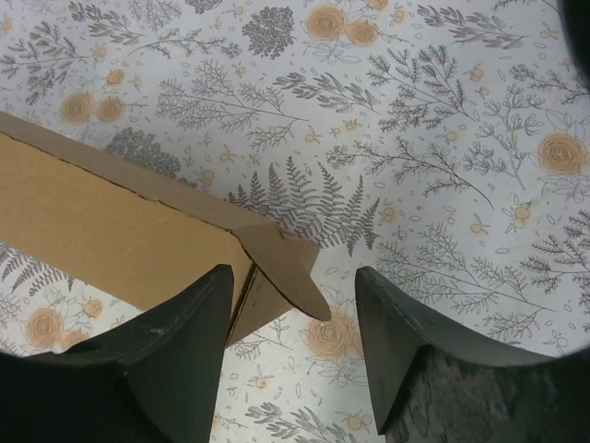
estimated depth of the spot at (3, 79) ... 46.6 centimetres.
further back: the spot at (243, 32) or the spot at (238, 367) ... The spot at (243, 32).
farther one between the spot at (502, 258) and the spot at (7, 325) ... The spot at (7, 325).
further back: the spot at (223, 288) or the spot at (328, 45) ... The spot at (328, 45).
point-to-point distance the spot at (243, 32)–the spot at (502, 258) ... 34.6 centimetres.
